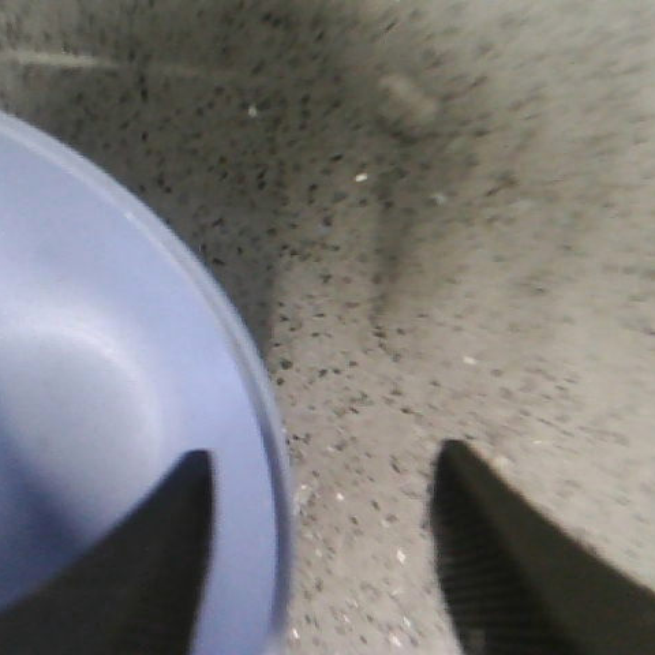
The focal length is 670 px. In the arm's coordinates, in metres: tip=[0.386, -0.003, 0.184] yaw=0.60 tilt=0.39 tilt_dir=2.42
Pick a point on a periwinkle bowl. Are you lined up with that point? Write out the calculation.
Periwinkle bowl: pixel (38, 382)
Spot straight below the gripper: (352, 436)
Gap right in the image ≈ -0.079 m
Gap up in the image ≈ 0.017 m
Image right, in the arm's axes = (cos(yaw), sin(yaw)) = (cos(0.60), sin(0.60)) = (0.825, 0.565)
Image up, in the arm's axes = (-sin(yaw), cos(yaw)) = (-0.565, 0.825)
Move = gap right × image right + gap up × image up = -0.079 × (0.825, 0.565) + 0.017 × (-0.565, 0.825) = (-0.075, -0.031) m
Goal = tip + move = (0.386, -0.003) + (-0.075, -0.031) = (0.311, -0.034) m
Length of the move = √((-0.075)² + (-0.031)²) = 0.081 m
Lined up (within 0.02 m)? 0.081 ≥ 0.02, so no
